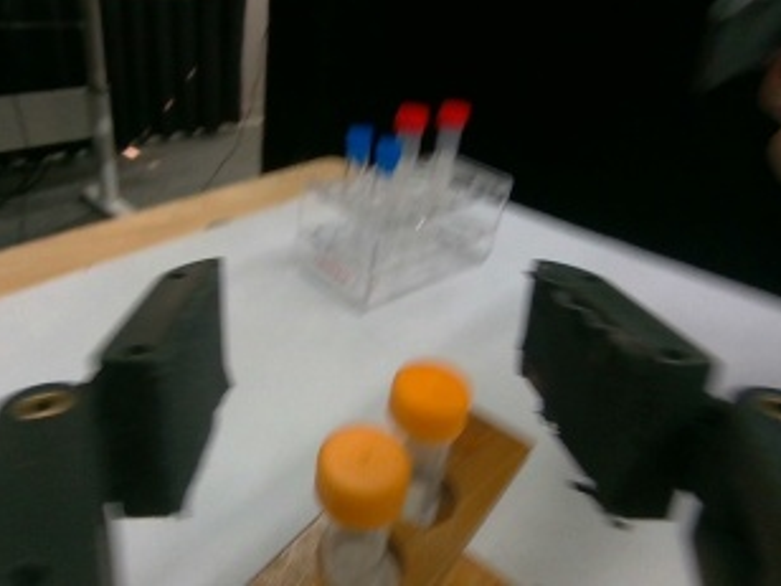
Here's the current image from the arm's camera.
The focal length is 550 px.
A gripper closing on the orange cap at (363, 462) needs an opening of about 2.0 cm.
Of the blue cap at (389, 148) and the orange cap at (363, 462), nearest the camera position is the orange cap.
